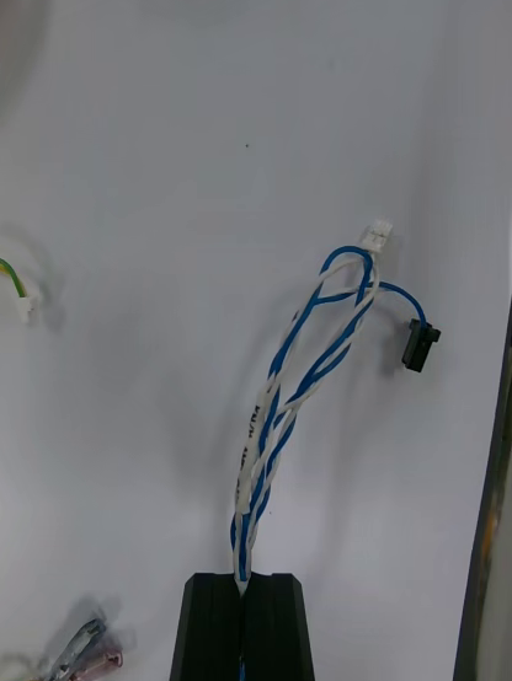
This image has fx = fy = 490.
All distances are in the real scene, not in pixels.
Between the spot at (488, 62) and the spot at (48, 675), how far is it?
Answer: 19.2 centimetres.
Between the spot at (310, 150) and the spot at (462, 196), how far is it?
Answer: 3.6 centimetres.
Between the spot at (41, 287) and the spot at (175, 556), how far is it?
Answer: 7.8 centimetres.
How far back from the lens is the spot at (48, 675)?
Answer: 13.4 centimetres.
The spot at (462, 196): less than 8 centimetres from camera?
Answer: No.
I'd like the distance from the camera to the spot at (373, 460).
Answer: 12.3 centimetres.
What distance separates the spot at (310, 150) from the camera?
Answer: 10.9 centimetres.
